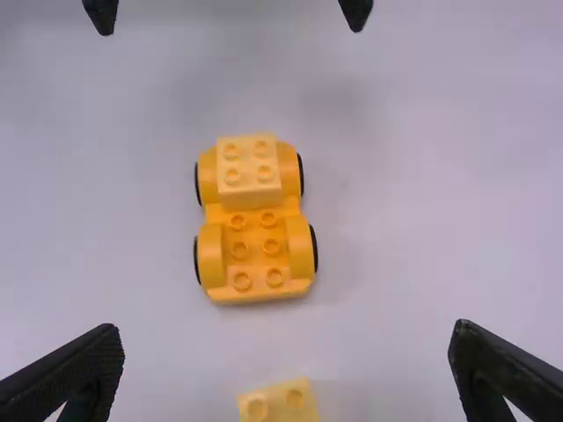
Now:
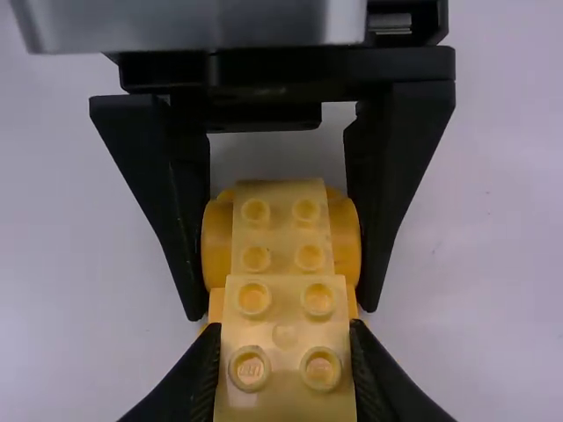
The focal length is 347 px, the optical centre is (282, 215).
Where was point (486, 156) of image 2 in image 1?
[389, 122]
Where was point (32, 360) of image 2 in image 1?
[75, 266]
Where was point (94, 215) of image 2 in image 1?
[108, 174]
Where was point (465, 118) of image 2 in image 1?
[376, 96]
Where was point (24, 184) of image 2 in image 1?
[54, 155]
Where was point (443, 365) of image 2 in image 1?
[349, 253]
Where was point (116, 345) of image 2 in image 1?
[131, 254]
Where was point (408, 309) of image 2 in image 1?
[328, 222]
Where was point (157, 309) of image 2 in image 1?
[158, 230]
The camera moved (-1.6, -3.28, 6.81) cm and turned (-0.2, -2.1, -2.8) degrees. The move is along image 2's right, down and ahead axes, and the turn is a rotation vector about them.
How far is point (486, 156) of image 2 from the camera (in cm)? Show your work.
Same point in image 1: (389, 122)
Lens distortion: small
Without the rotation = (389, 122) rotated by (0.2, 2.1, 2.8) degrees = (408, 125)
Shift in x = 408 - 486 = -78 px
Pixels from centre = 408 - 282 = 126 px
Depth = (focal length · move right - pixels from centre · move ahead) / shift = (347 · (-1.6) - 126 · 6.81) / (-78) = (-555.2 - 858.06) / (-78) = -1413.26 / (-78) = 18.1 cm
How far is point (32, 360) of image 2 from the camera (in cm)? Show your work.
Same point in image 1: (75, 266)
Lens distortion: small
Without the rotation = (75, 266) rotated by (0.2, 2.1, 2.8) degrees = (90, 254)
Shift in y = 254 - 360 = -106 px
Pixels from centre = 254 - 215 = 39 px
Depth = (focal length · move down - pixels from centre · move ahead) / shift = (347 · (-3.28) - 39 · 6.81) / (-106) = (-1138.16 - 265.59) / (-106) = -1403.75 / (-106) = 13.2 cm
